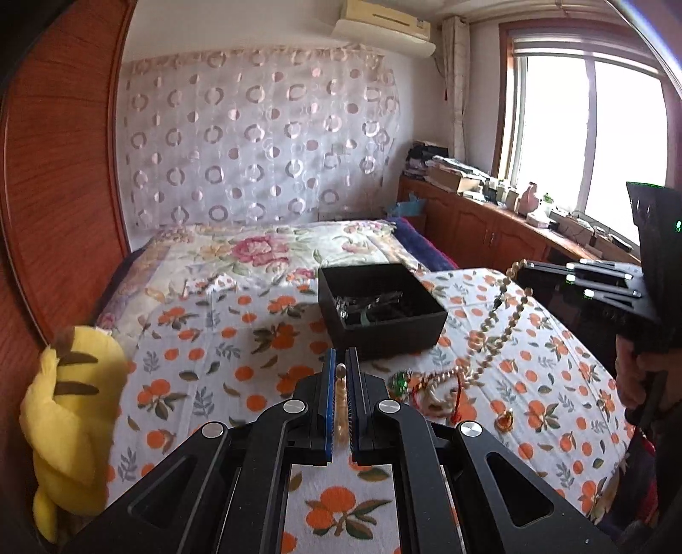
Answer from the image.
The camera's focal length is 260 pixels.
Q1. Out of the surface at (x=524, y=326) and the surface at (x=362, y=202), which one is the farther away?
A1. Of the surface at (x=524, y=326) and the surface at (x=362, y=202), the more remote from the camera is the surface at (x=362, y=202).

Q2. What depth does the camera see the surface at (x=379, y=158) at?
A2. The surface at (x=379, y=158) sits 6.8ft from the camera.

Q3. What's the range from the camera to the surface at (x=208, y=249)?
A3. The estimated depth of the surface at (x=208, y=249) from the camera is 3.6ft.

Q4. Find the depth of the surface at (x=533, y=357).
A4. The range from the camera to the surface at (x=533, y=357) is 1.0ft.

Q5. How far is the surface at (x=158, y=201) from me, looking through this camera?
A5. The surface at (x=158, y=201) has a depth from the camera of 5.4ft.

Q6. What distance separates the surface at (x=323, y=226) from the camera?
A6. The surface at (x=323, y=226) lies at roughly 4.7ft from the camera.

